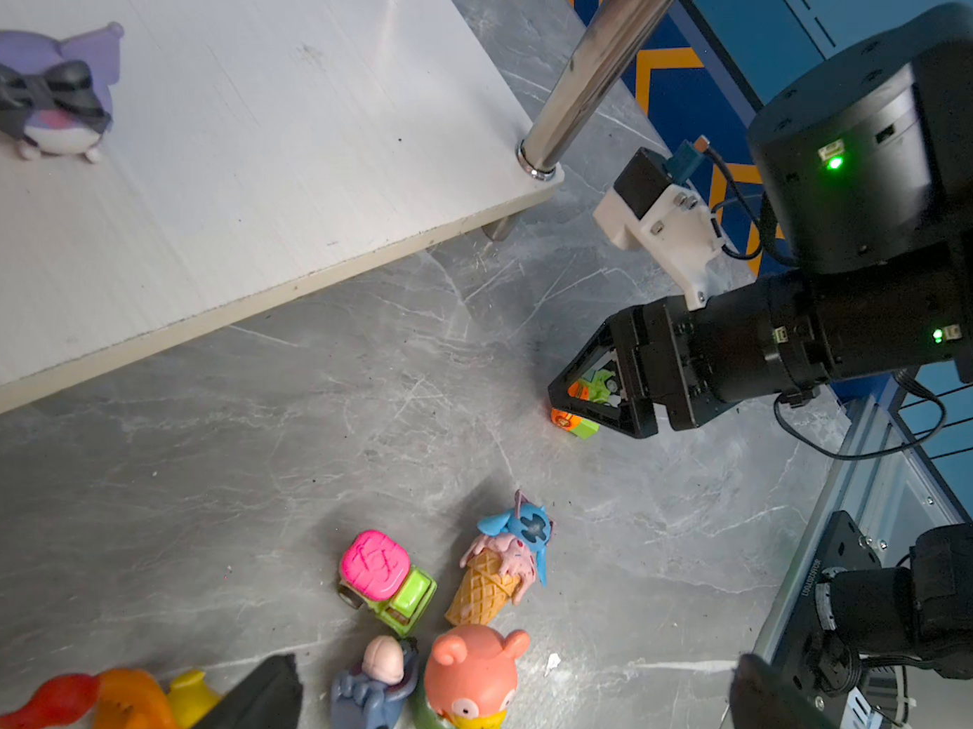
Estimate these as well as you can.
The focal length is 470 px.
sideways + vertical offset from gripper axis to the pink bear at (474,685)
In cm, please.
left by 2 / down by 10

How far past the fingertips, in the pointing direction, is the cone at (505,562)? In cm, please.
13

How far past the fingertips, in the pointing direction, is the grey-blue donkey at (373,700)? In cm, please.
7

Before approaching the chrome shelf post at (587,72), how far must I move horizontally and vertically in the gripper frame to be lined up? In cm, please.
right by 4 / up by 13

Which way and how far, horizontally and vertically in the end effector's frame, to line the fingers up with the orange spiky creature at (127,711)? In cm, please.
left by 13 / down by 7

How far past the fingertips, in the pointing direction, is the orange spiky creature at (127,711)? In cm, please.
4

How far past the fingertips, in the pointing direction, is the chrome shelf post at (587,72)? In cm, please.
25

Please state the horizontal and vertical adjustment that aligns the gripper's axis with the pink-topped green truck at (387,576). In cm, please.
left by 6 / down by 7

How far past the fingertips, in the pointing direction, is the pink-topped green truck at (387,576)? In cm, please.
10

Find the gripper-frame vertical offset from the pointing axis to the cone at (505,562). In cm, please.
down by 9

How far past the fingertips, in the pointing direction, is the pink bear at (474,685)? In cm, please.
7

